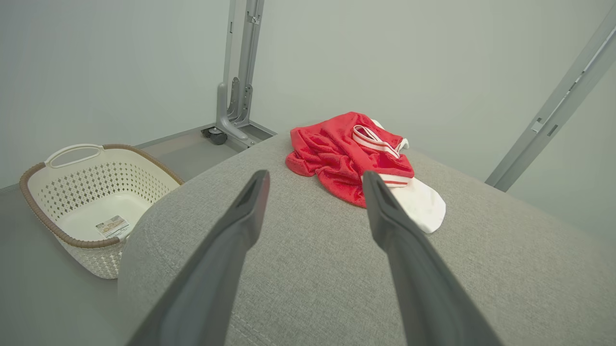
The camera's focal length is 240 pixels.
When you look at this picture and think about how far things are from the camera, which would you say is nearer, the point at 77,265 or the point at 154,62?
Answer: the point at 77,265
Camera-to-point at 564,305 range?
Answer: 246 millimetres
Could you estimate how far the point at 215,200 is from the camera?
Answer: 278 millimetres
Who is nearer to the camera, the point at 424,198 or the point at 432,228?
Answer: the point at 432,228
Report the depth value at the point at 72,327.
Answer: 401 millimetres
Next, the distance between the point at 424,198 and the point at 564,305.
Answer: 190 millimetres
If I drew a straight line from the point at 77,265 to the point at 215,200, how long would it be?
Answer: 484 millimetres
